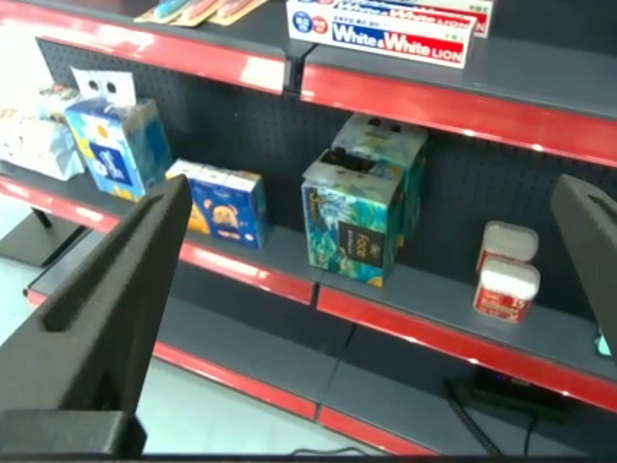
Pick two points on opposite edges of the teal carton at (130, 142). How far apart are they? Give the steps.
Physical span ≈ 14.5 cm
Endpoints: (85, 158), (163, 132)
Apparent span = √((163 − 85)² + (158 − 132)²) = 82 px
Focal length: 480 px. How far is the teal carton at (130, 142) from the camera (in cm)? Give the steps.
Distance = focal length × physical span ÷ apparent span = 480 × 14.5 ÷ 82 = 84.9 cm
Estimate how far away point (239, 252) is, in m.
0.805
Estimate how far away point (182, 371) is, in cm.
108.0
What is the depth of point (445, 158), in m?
0.791
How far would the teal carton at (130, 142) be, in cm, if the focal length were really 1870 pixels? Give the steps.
Distance = focal length × physical span ÷ apparent span = 1870 × 14.5 ÷ 82 = 330.7 cm
